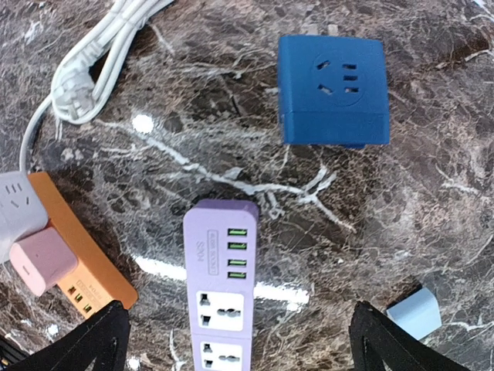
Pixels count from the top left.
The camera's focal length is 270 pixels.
[request] To extend this photo's scene beyond the dark-blue cube socket, continuing away from the gripper, should I add canvas on the left or right edge?
A: right
B: left
[reply] A
[request] If a loop walks image rows from top to bottom, which of the purple power strip or the dark-blue cube socket does it hit first?
A: the purple power strip
B: the dark-blue cube socket
[reply] B
[request] Suppose wrapping paper unrolled sideways across the frame reached the dark-blue cube socket first and the purple power strip second. Which edge, right or left, did it start at?
A: right
B: left
[reply] A
[request] Starting a slow downward pan at the top of the picture, which would a viewer see before the other: the purple power strip or the dark-blue cube socket?
A: the purple power strip
B: the dark-blue cube socket
[reply] B
